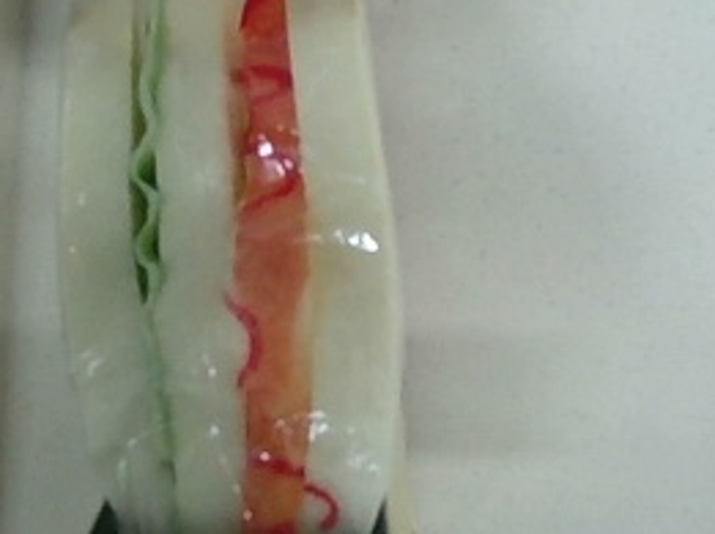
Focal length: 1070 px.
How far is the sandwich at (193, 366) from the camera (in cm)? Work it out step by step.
Actual span ≈ 4.2 cm
Opposite edges: (74, 377), (401, 348)
Span in the image = √((401 − 74)² + (377 − 348)²) = 328 px
Depth = focal length × actual span / span in the image = 1070 × 4.2 / 328 = 13.7 cm
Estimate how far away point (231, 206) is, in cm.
13.4
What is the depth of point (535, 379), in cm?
22.5
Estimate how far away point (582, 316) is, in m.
0.221
